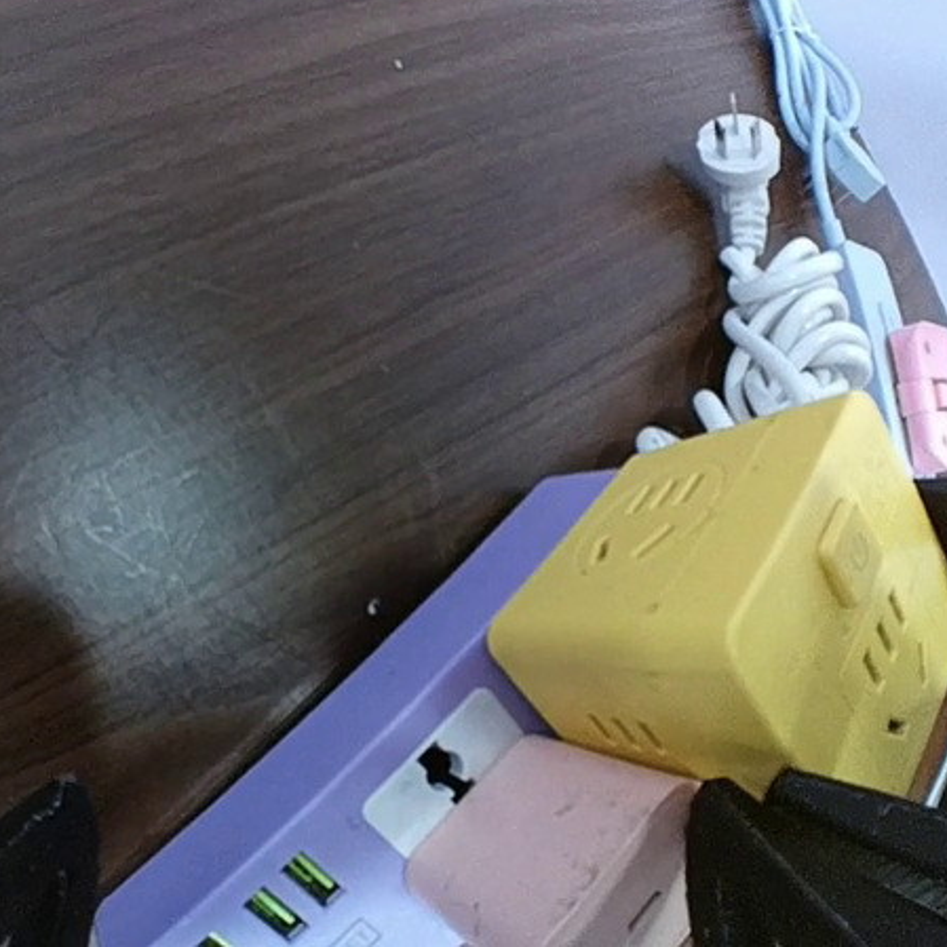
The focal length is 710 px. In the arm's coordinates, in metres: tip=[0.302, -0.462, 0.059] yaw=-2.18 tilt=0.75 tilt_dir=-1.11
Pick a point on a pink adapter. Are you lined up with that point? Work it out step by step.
Pink adapter: at (559, 853)
Going straight down, the gripper lands at: (326, 788)
Error right in the picture ≈ 0.027 m
Error up in the picture ≈ -0.008 m
Picture right, in the arm's axes = (cos(yaw), sin(yaw)) = (cos(-2.18), sin(-2.18)) = (-0.572, -0.820)
Picture up, in the arm's axes = (-sin(yaw), cos(yaw)) = (0.820, -0.572)
Move = error right * picture right + error up * picture up = 0.027 * (-0.572, -0.820) + (-0.008) * (0.820, -0.572) = (-0.022, -0.018) m
Target = tip + move = (0.302, -0.462) + (-0.022, -0.018) = (0.280, -0.480) m
Distance to move = sqrt((-0.022)^2 + (-0.018)^2) = 0.028 m
Lined up (within 0.02 m)? 0.028 >= 0.02, so no
